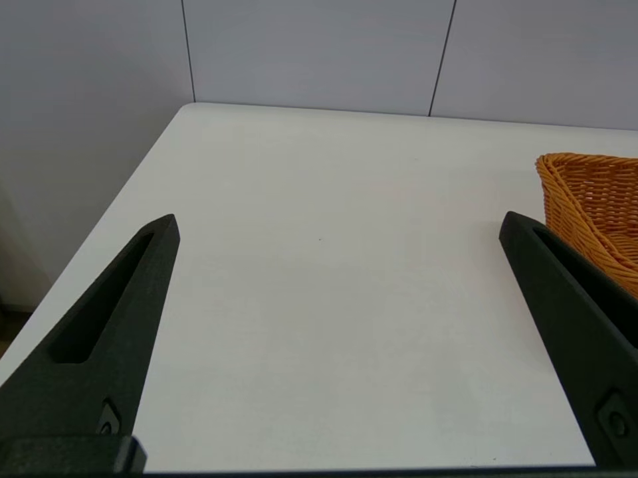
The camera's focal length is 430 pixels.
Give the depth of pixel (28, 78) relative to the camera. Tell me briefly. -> The camera sees pixel (28, 78) at a depth of 68.9 centimeters.
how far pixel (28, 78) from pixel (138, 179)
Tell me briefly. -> From pixel (28, 78) to pixel (138, 179) it is 36.6 centimeters.
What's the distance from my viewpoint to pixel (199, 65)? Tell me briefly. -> From the viewpoint of this photo, pixel (199, 65) is 66.6 centimeters away.
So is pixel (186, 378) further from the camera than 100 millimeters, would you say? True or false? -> true
